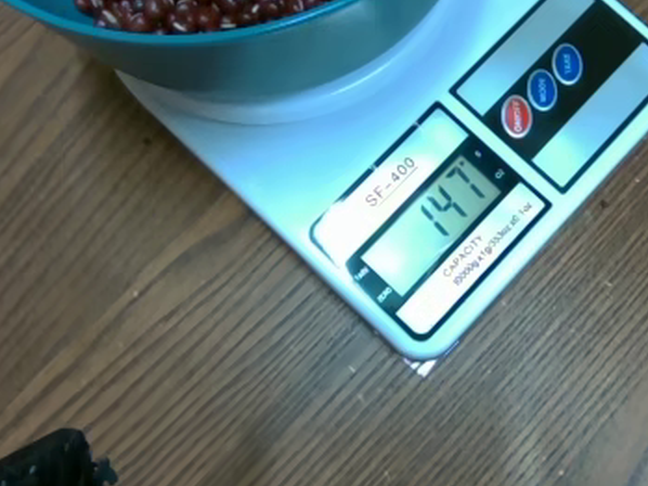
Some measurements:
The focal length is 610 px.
**What's farther from the viewpoint: pixel column 184, row 340 or pixel column 348, row 58? Tell me briefly.**
Farther: pixel column 184, row 340

**How far does pixel column 218, row 253 lie from the point of view of this shot (cm)? Tell me briefly.**
Depth: 23.7 cm.

**Depth to pixel column 342, row 73, please. Report lengths in cm. Tell me briefly.**
About 18.8 cm from the camera.

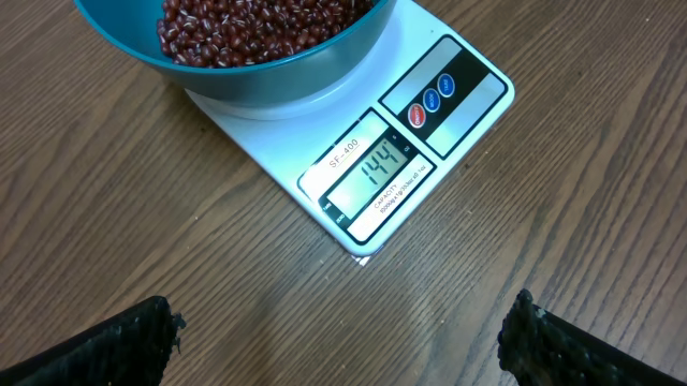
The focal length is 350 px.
**How far does pixel column 245, row 53 lie from the point of view of this shot (cm)? Tell me briefly.**
Depth: 18.8 cm.

**Depth to pixel column 528, row 245, please. Report lengths in cm. Tell me briefly.**
About 21.3 cm from the camera.

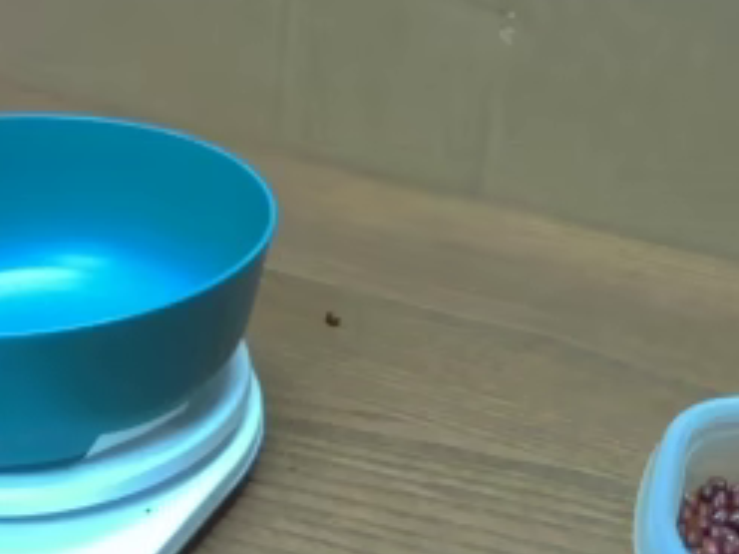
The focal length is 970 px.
**How far does pixel column 608, row 441 lie from the point of view of this shot (cm)? Tell me briefly.**
Depth: 41.8 cm.

**Depth to pixel column 581, row 160, please. Report lengths in cm. Tell me briefly.**
About 60.6 cm from the camera.

